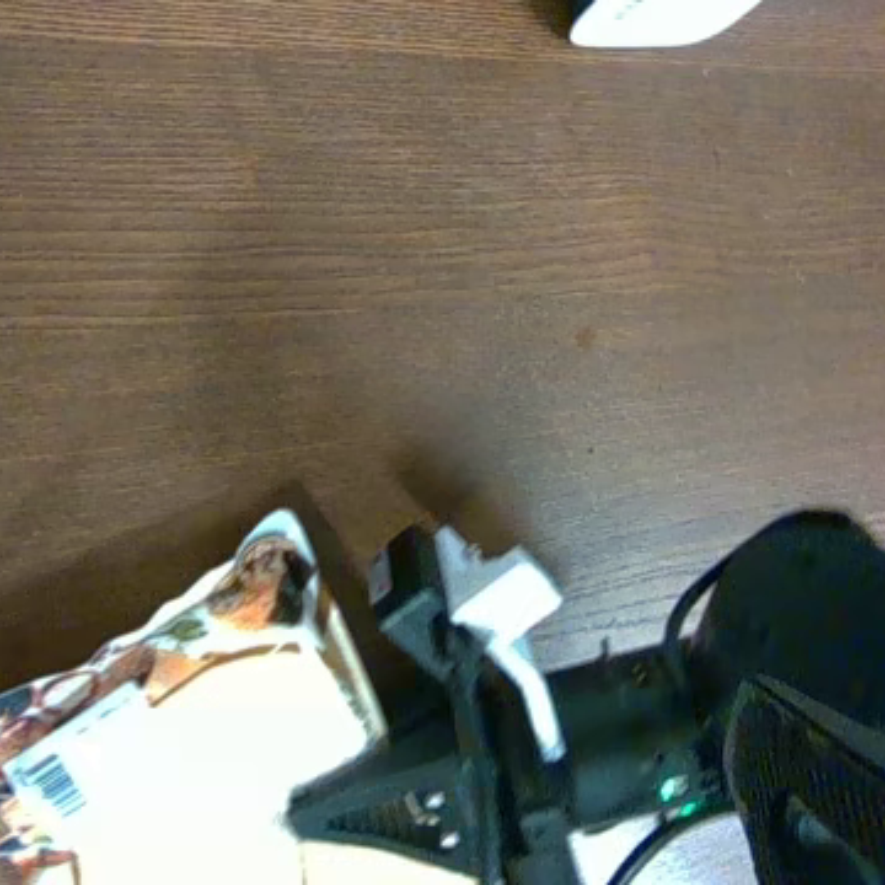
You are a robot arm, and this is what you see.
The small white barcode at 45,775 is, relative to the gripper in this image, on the left.
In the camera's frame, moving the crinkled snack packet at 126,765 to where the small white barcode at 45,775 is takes 2.6cm to the left, 0.0cm down and 0.9cm back.
